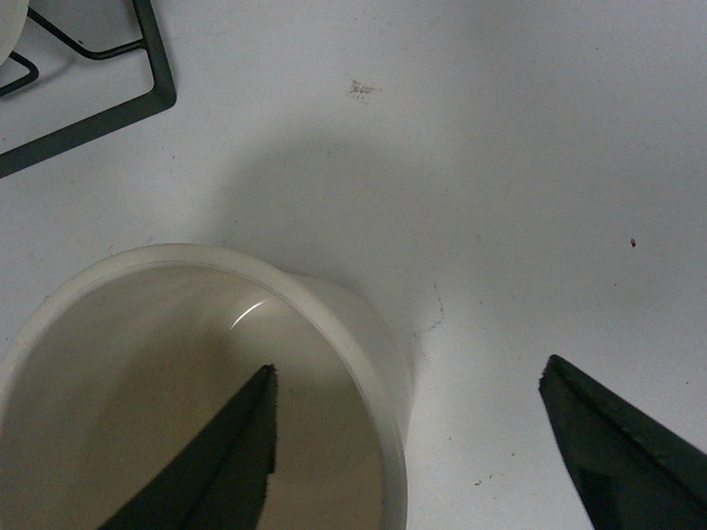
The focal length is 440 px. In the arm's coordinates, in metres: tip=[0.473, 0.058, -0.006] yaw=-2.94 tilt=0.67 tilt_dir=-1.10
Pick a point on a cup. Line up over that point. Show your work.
Cup: at (341, 332)
Going straight down, the gripper lands at: (388, 368)
Offset right in the image ≈ -0.008 m
Offset up in the image ≈ 0.008 m
Image right, in the arm's axes = (cos(yaw), sin(yaw)) = (cos(-2.94), sin(-2.94)) = (-0.980, -0.200)
Image up, in the arm's axes = (-sin(yaw), cos(yaw)) = (0.200, -0.980)
Move = offset right · image right + offset up · image up = -0.008 · (-0.980, -0.200) + 0.008 · (0.200, -0.980) = (0.009, -0.006) m
Target = tip + move = (0.473, 0.058) + (0.009, -0.006) = (0.482, 0.052) m
Distance to move = √(0.009² + (-0.006)²) = 0.011 m
Lined up before moving (within 0.02 m)? 0.011 < 0.02, so yes
